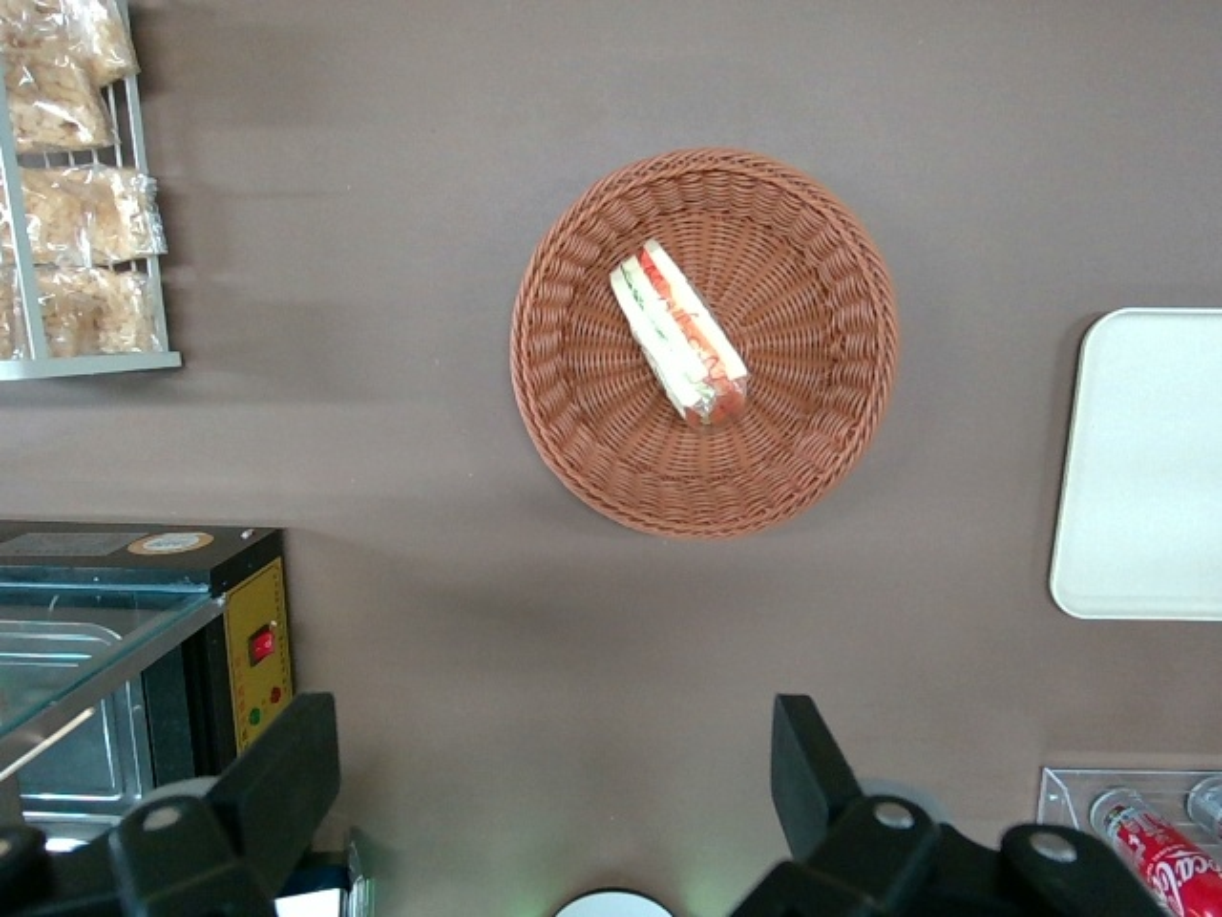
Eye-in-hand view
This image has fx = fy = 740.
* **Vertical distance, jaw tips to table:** 47.7 centimeters
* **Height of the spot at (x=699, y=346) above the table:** 11.2 centimeters
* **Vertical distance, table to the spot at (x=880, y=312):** 5.7 centimeters
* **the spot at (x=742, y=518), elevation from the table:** 4.8 centimeters
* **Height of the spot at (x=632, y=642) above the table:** 0.0 centimeters
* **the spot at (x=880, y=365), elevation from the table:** 5.7 centimeters
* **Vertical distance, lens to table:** 62.6 centimeters
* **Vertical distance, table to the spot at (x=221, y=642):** 11.6 centimeters
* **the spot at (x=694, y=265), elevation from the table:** 1.6 centimeters
